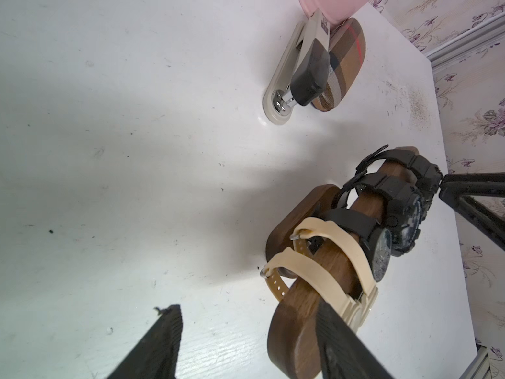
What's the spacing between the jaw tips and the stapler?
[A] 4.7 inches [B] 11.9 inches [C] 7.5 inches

[C]

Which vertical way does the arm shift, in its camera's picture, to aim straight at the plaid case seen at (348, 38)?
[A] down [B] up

[B]

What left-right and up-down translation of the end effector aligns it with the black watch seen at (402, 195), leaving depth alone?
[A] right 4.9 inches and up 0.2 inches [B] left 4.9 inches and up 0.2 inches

[A]

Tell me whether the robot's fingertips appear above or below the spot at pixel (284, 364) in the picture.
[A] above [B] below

[A]

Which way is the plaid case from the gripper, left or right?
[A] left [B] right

[B]

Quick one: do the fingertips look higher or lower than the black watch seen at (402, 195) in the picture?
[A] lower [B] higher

[A]

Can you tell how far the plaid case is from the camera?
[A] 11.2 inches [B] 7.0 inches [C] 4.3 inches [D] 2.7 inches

[A]

